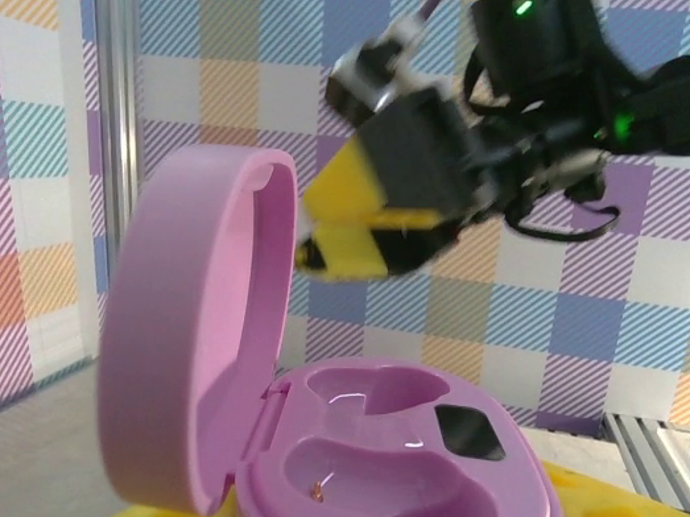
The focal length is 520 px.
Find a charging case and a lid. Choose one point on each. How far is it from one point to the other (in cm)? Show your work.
Charging case: at (385, 482), depth: about 6.4 cm
Lid: at (201, 284), depth: about 5.0 cm
Gap in the image plane: about 3.0 cm
Depth gap = 6.4 - 5.0 = 1.4 cm
Straight-line distance = sqrt(gap in the image plane^2 + depth gap^2) = sqrt(3.0^2 + 1.4^2) = 3.3 cm
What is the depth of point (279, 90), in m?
0.706
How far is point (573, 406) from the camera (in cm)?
73.2
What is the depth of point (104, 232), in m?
0.772
